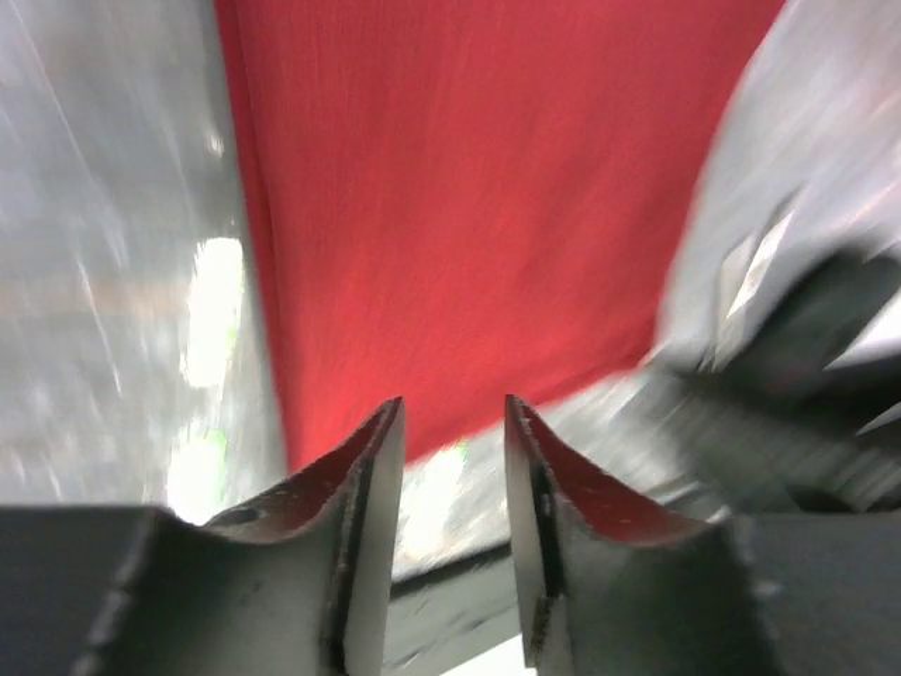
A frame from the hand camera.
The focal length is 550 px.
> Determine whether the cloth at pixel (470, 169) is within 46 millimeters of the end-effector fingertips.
no
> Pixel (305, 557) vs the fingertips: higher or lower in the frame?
lower
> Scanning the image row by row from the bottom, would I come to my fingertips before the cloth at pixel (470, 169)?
yes
